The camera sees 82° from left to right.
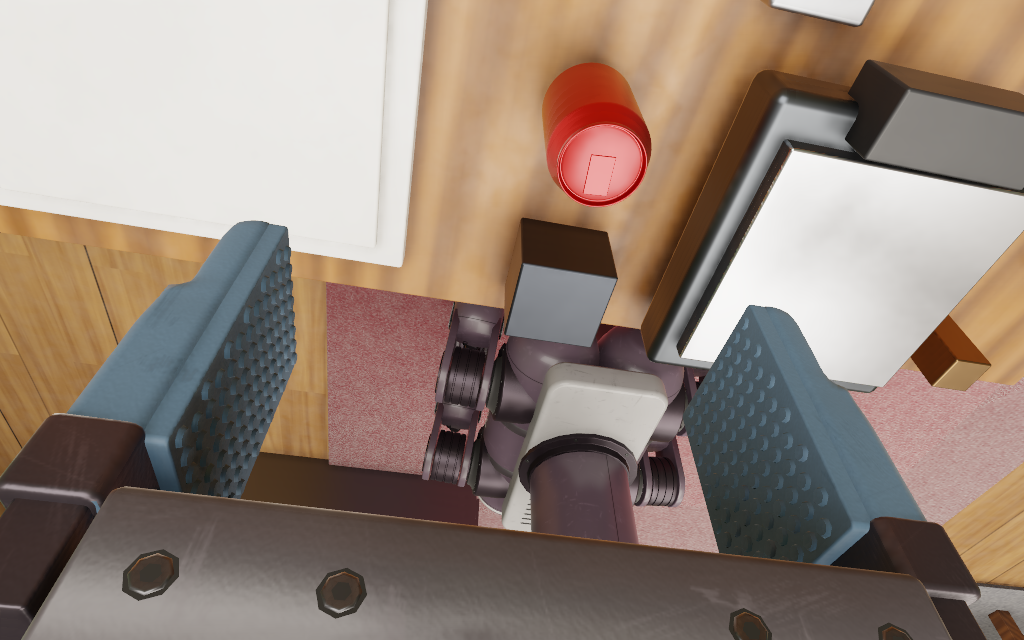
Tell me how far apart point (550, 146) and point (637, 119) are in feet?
0.161

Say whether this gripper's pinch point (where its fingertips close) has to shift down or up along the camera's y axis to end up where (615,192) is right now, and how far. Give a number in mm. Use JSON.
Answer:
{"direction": "up", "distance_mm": 76}

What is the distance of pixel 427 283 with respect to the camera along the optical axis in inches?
19.48

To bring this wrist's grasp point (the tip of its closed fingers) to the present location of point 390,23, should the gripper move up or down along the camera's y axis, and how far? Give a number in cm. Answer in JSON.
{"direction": "up", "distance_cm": 17.8}

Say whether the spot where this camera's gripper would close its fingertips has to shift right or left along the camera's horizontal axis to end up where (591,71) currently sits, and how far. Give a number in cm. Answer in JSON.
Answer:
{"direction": "right", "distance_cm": 4.8}

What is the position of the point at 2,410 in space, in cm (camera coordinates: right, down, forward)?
(-156.3, 27.8, 179.9)

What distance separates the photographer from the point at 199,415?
82mm

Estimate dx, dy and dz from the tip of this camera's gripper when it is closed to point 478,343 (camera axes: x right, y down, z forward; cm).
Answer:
(-5.8, 3.8, 87.7)

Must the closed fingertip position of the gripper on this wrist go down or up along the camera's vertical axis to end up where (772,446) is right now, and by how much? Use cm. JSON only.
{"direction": "down", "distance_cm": 2.1}

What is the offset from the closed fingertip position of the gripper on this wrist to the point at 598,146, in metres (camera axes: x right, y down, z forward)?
(0.047, -0.097, 0.186)

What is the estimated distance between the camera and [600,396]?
86.0 centimetres

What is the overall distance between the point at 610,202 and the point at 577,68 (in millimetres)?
91

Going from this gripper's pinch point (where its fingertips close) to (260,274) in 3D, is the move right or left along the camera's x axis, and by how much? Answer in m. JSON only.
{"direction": "left", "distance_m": 0.043}

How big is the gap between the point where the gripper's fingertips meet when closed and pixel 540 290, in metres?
0.291

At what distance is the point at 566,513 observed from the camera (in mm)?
838

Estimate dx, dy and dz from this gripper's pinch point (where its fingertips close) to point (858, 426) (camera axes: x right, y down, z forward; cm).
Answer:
(6.0, 1.5, -3.1)

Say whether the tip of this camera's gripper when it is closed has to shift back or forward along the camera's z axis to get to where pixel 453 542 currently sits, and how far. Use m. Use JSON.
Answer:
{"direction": "back", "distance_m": 0.067}

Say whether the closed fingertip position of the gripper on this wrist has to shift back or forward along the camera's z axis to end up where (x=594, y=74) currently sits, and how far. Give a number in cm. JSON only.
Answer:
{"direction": "forward", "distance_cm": 21.7}

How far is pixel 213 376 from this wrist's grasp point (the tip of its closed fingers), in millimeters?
63

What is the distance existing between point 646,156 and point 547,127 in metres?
0.063
